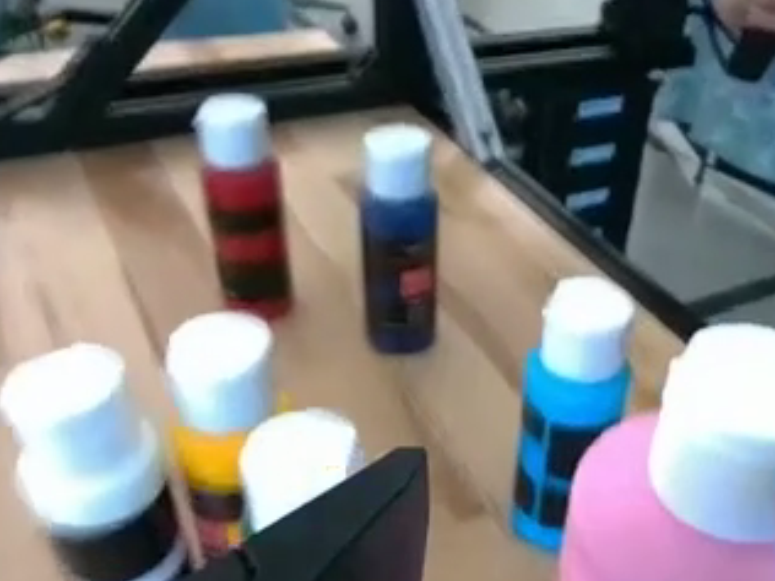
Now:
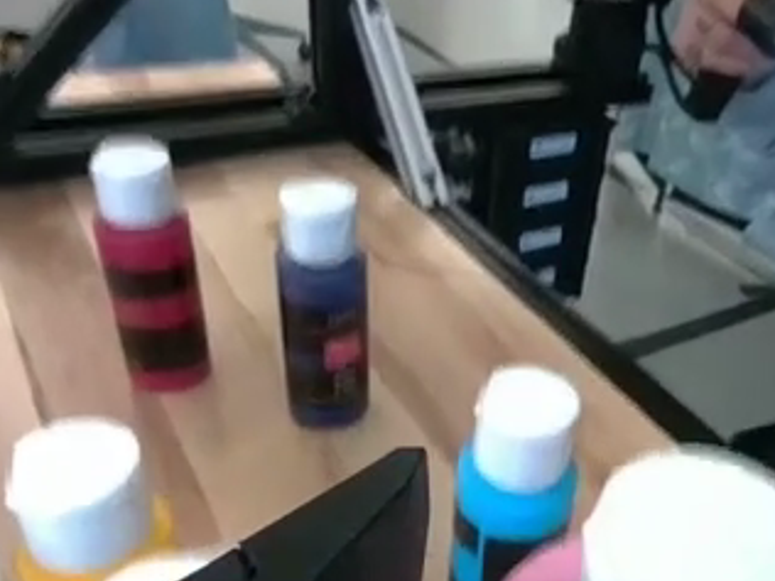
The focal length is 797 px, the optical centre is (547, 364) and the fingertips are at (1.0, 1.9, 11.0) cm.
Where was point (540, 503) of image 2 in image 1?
[601, 393]
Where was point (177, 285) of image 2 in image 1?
[269, 224]
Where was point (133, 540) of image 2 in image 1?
[267, 406]
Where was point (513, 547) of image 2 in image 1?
[579, 435]
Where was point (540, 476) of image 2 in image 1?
[600, 369]
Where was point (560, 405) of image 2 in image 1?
[616, 307]
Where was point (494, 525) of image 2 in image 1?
[561, 414]
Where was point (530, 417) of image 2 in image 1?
[590, 318]
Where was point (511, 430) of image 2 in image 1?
[573, 328]
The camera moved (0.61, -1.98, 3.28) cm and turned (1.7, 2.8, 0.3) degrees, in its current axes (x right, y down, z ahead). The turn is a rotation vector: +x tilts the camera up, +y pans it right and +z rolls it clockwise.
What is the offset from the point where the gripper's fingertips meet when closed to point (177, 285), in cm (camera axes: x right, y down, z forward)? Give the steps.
Same point in image 1: (269, 224)
Lens distortion: small
With the camera's turn undone = (269, 224) rotated by (-1.7, -2.8, -0.3) degrees = (225, 247)
Disparity in x = 225 - 177 = 48 px
Pixels from centre = 225 - 547 = -322 px
Depth = (focal length * move right - pixels from centre * move ahead) / disparity = (797 * 0.61 - (-322) * 3.28) / 48 = (486.17 - (-1056.16)) / 48 = 1542.33 / 48 = 32.1 cm
Right of the camera = (x - centre x) * depth / focal length = (177 - 547) * 32.1 / 797 = -14.9 cm
Down from the camera = (y - centre y) * depth / focal length = (285 - 364) * 32.1 / 797 = -3.2 cm
From the fingertips = (right, down, depth) - fingertips = (-14.9, -3.2, 32.1) - (1.0, 1.9, 11.0) = (-15.9, -5.1, 21.1) cm
Between the fingers? no
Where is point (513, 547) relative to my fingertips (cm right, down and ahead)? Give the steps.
Same point in image 1: (579, 435)
Lens distortion: small
With the camera's turn undone = (579, 435) rotated by (-1.7, -2.8, -0.3) degrees = (541, 459)
Disparity in y = 459 - 547 = -88 px
Pixels from centre = 459 - 364 = 95 px
Depth = (focal length * move down - pixels from centre * move ahead) / disparity = (797 * (-1.98) - 95 * 3.28) / (-88) = (-1578.06 - 311.6) / (-88) = -1889.66 / (-88) = 21.5 cm
Right of the camera = (x - centre x) * depth / focal length = (513 - 547) * 21.5 / 797 = -0.9 cm
Down from the camera = (y - centre y) * depth / focal length = (547 - 364) * 21.5 / 797 = 4.9 cm
From the fingertips = (right, down, depth) - fingertips = (-0.9, 4.9, 21.5) - (1.0, 1.9, 11.0) = (-1.9, 3.0, 10.5) cm
Between the fingers? no
